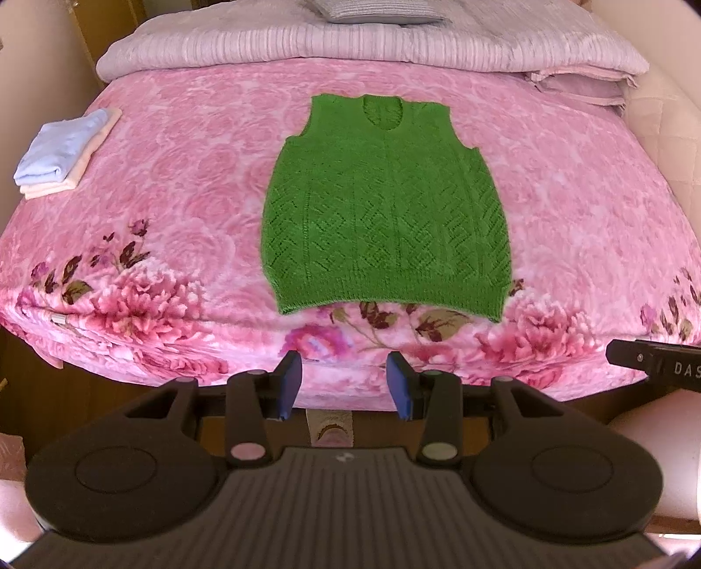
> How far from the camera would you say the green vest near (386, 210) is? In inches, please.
19.5 inches.
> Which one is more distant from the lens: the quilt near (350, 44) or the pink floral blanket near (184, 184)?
The quilt.
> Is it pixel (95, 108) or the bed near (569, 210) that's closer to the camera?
The bed near (569, 210).
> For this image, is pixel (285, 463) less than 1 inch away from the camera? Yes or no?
No.
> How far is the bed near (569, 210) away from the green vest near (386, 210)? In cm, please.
40.3 centimetres.
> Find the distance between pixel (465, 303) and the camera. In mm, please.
440 millimetres.
